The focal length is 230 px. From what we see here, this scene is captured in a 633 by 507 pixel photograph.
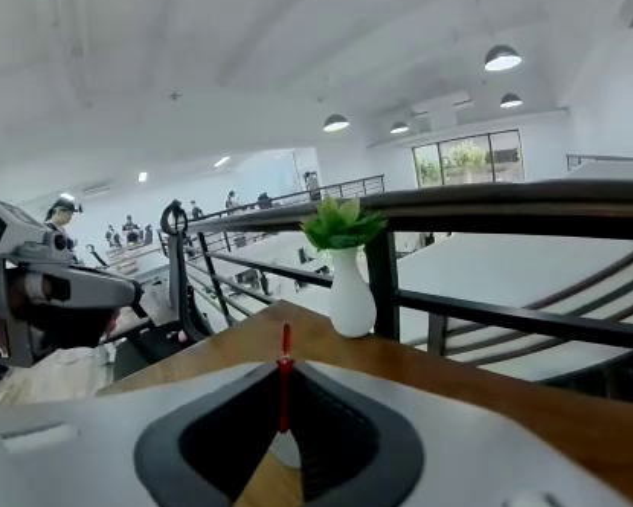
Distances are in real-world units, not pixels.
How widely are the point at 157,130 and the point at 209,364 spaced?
5.213 m

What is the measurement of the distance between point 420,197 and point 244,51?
15.519 feet

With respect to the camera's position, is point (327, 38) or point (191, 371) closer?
point (191, 371)

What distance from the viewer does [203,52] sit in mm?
2895

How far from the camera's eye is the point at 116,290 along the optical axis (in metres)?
0.157

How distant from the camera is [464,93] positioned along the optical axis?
4.911m

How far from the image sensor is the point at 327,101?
230.45 inches

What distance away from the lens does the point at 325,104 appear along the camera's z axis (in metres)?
5.921

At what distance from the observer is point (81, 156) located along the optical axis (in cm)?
290.7

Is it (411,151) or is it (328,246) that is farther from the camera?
(411,151)

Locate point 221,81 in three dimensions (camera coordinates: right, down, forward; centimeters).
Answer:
(-189.4, -364.5, 392.2)

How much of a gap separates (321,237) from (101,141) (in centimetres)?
535.7

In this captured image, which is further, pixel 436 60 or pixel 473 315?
pixel 436 60

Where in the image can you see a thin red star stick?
[284, 384]

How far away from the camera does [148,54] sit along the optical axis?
2.360 m

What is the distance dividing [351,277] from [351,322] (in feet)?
0.338

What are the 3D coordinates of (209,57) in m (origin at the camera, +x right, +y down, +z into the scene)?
(-1.793, -3.523, 3.077)

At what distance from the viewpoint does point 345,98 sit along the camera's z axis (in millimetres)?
5884
